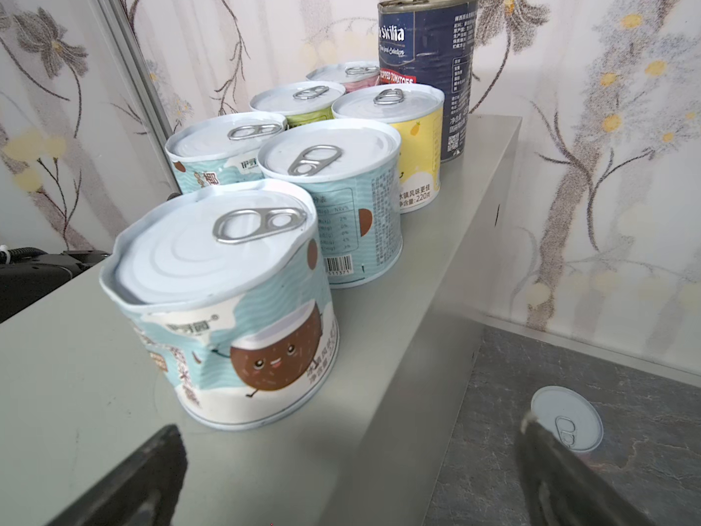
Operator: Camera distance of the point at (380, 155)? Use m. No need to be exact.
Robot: 0.16 metres
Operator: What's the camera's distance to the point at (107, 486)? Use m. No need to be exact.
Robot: 0.07 metres
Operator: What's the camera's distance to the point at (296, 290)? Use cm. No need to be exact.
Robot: 11 centimetres
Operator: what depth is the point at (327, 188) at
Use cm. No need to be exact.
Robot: 15 centimetres
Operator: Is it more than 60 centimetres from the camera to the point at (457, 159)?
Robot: Nope
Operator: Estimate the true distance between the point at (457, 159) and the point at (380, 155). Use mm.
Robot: 150 millimetres
